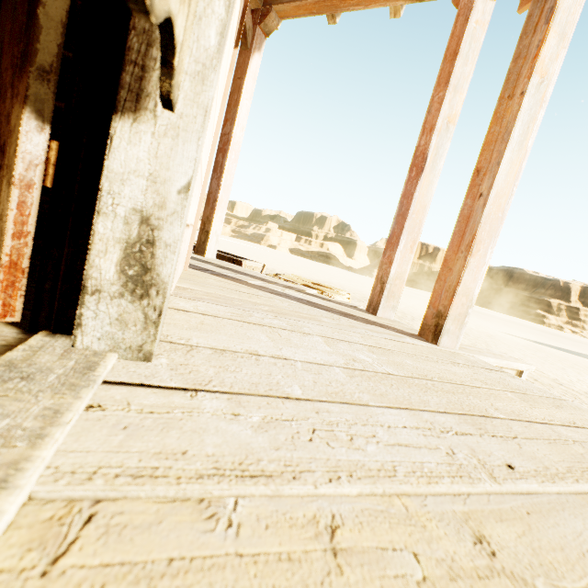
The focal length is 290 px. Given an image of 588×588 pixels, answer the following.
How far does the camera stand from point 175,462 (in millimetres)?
380

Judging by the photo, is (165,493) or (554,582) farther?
(554,582)

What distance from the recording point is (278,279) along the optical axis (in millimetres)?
3164

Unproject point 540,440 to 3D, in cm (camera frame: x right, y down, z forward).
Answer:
(66, 39, 78)

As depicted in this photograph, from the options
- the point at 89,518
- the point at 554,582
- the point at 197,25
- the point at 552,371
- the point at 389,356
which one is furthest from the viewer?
the point at 552,371

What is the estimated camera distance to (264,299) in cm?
174

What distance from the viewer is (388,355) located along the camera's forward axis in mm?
1238

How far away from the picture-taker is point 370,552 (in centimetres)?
33

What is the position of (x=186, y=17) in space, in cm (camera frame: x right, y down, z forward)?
(-16, -41, 44)

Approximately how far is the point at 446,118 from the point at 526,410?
214cm

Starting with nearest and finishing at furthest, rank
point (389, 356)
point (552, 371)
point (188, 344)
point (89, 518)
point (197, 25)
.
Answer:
point (89, 518), point (197, 25), point (188, 344), point (389, 356), point (552, 371)

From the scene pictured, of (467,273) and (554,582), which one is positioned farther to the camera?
(467,273)

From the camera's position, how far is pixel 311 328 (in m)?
1.33

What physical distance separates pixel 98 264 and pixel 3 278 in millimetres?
185

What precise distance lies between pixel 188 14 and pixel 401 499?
0.79 meters

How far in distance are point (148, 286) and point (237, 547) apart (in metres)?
0.46

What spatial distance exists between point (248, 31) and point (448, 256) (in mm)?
3055

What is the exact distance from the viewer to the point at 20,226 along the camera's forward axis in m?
0.55

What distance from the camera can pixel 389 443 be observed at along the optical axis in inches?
22.3

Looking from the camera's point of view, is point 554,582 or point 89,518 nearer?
point 89,518

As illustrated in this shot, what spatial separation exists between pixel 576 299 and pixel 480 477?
99236 millimetres

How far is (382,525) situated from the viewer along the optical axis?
1.23 ft

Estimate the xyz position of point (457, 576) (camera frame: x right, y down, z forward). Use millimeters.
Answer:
(185, 321, 334)
